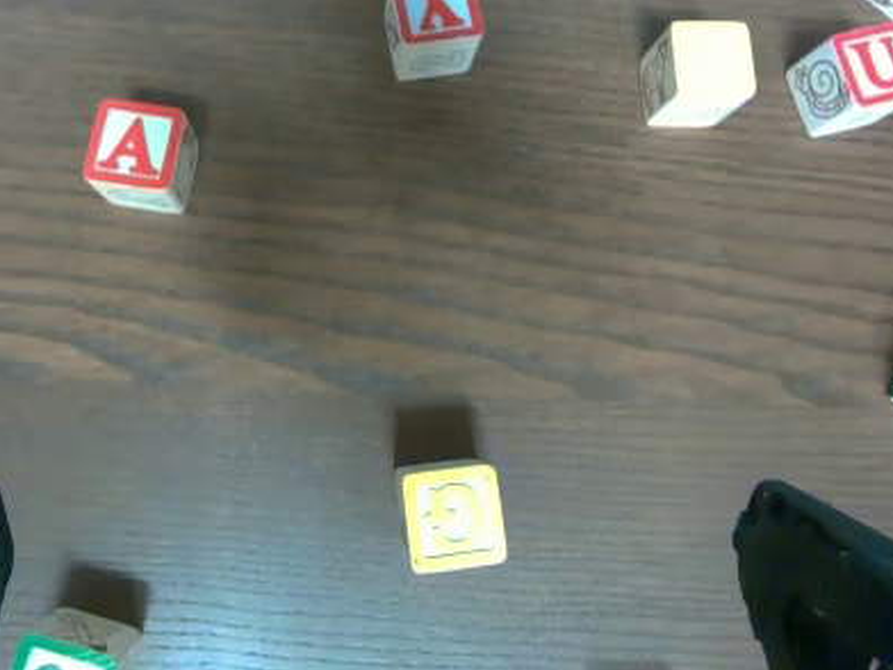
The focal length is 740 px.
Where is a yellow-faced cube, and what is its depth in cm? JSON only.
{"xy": [445, 491], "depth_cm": 23.3}
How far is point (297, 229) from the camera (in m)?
0.278
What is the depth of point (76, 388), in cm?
26.2
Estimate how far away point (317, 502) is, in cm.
25.9
